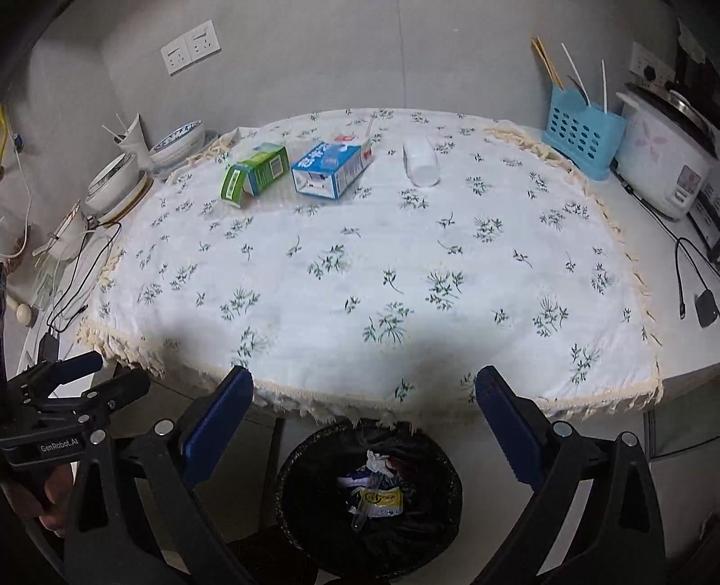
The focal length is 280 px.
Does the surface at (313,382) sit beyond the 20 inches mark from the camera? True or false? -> False.
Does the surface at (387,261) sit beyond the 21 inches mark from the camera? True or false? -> False.
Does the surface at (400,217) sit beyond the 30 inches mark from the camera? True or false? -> False.
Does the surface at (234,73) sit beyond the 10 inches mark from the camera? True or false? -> True.
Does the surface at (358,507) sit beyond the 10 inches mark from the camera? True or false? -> True.
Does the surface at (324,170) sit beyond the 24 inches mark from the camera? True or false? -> False.
